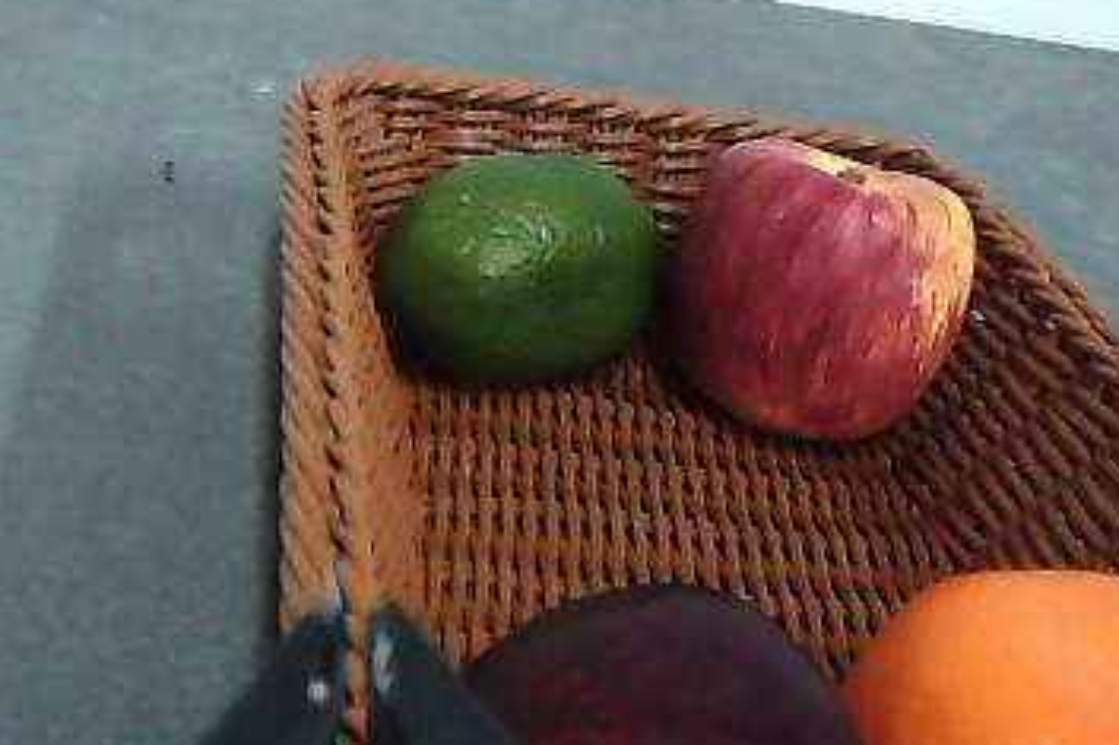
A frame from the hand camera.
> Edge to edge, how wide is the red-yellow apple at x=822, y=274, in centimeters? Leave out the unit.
6.8
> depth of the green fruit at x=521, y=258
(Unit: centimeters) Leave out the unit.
33.9
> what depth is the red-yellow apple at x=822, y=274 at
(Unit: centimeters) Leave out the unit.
33.6
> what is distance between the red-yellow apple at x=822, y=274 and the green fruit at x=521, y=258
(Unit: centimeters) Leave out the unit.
7.0
